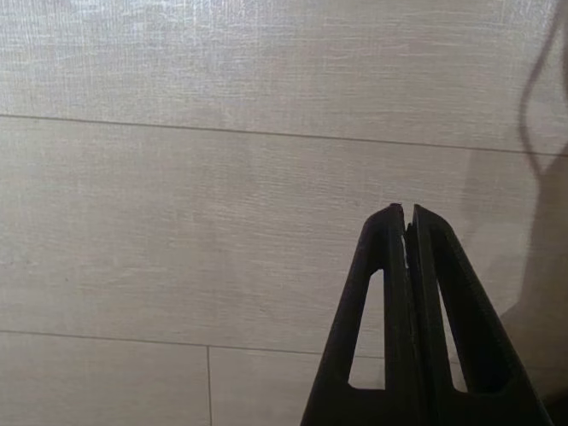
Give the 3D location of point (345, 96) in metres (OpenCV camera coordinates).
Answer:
(0.048, -0.087, 0.423)

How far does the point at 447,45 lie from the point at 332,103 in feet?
0.307

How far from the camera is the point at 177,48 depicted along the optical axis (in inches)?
16.88

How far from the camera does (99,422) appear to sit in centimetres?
55.7

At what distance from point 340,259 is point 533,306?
0.570 ft

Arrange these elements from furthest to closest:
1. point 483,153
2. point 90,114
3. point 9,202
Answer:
point 9,202
point 90,114
point 483,153

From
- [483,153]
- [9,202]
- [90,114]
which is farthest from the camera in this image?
[9,202]

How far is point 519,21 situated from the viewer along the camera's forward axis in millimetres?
387

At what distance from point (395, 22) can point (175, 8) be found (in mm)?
158

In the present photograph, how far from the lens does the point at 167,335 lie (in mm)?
512

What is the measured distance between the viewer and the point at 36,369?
0.546 meters

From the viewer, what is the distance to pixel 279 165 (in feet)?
1.464

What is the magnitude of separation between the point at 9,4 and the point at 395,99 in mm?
287

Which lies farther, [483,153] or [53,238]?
[53,238]

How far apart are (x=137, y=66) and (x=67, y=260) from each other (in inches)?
7.10

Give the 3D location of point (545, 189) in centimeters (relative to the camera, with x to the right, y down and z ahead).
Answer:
(20.9, -2.0, 42.2)

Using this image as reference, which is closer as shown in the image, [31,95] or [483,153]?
[483,153]

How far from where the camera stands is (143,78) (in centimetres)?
44.0

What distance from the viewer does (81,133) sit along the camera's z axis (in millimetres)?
461

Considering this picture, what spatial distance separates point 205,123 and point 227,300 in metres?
0.154

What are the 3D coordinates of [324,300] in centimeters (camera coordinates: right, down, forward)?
(3.7, 7.6, 47.9)

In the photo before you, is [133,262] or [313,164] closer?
[313,164]

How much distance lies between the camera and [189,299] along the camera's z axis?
49.7 cm
